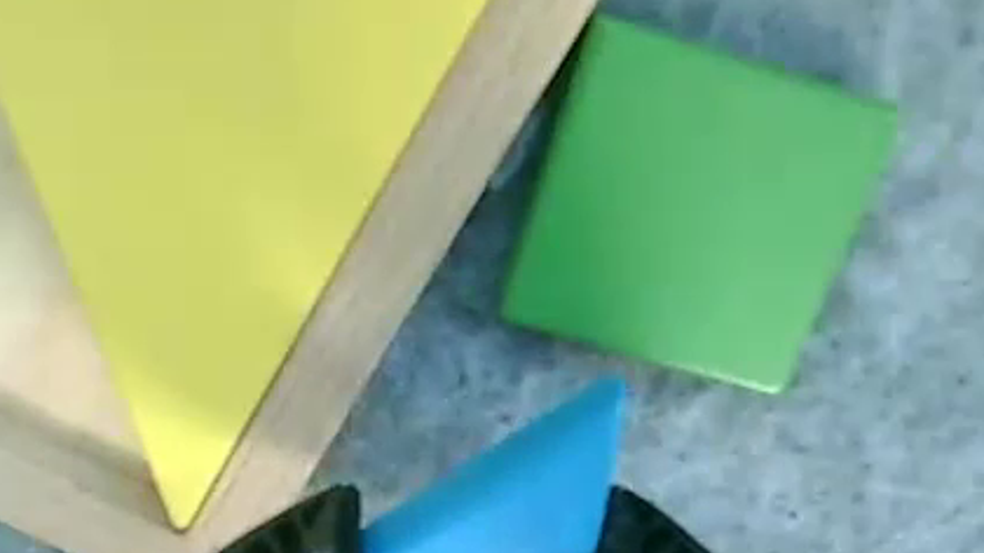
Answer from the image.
> A graduated filter darkens the photo progressively toward its top edge. Which of the blue triangle located at (504,547) or the yellow triangle located at (226,113) gets darkened more?
the yellow triangle
> Suppose a coordinate system puts the yellow triangle located at (226,113) at a lower x than the blue triangle located at (504,547). Toward which image side, left or right, does x increase?
right
> With a dark bar growing down from the image's top, would the blue triangle located at (504,547) stay uncovered longer than the yellow triangle located at (226,113)?
yes
> Which way should the gripper drift, right or left, to steer clear of the yellow triangle located at (226,113)?
right
> If a divider is placed between the blue triangle located at (504,547) and the green square located at (697,205), on which side of it in the image does the green square located at (697,205) end up, left or right?
right
